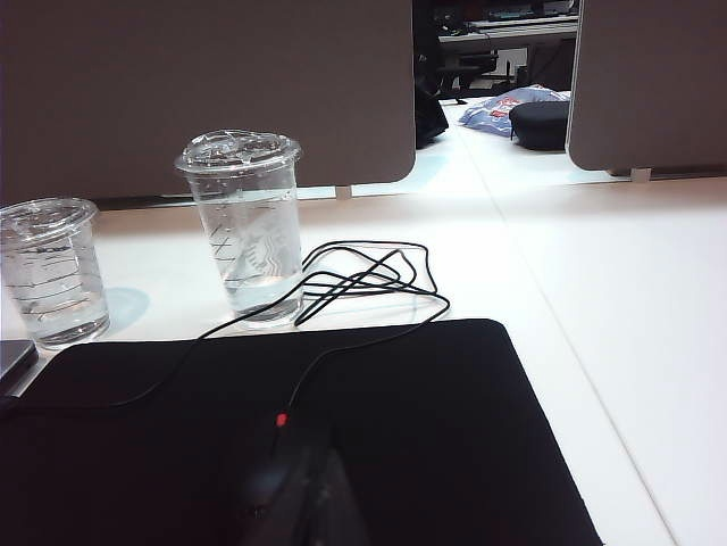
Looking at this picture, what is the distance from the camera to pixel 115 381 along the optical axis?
38.0 cm

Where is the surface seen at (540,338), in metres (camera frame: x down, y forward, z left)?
(0.052, 0.403, -0.132)

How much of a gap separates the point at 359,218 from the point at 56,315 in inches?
13.73

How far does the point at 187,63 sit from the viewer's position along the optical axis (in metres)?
0.629

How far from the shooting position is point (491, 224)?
608 mm

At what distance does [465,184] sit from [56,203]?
0.510 metres

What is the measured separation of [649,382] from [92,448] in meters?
0.362

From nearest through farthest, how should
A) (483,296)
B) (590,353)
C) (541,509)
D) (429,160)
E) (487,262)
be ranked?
(541,509) < (590,353) < (483,296) < (487,262) < (429,160)

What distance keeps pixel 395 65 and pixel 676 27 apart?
0.331 metres

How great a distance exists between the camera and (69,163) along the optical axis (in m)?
0.692

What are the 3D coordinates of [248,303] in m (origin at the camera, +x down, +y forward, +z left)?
(0.027, 0.437, 0.103)

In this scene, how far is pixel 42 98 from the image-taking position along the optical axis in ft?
2.127

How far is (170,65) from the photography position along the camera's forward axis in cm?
63.0

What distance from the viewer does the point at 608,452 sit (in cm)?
30.0

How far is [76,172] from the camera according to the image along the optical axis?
0.699 metres

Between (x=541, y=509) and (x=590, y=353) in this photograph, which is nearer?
(x=541, y=509)

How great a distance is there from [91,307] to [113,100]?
13.23 inches

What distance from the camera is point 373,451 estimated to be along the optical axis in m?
0.305

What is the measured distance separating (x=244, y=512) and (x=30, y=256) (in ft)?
0.872

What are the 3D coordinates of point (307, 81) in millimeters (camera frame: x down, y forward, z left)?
(-235, 641, 78)

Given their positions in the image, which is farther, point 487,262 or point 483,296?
point 487,262

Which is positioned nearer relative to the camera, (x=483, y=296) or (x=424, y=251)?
(x=483, y=296)

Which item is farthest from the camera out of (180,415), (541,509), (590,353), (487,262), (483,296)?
(487,262)
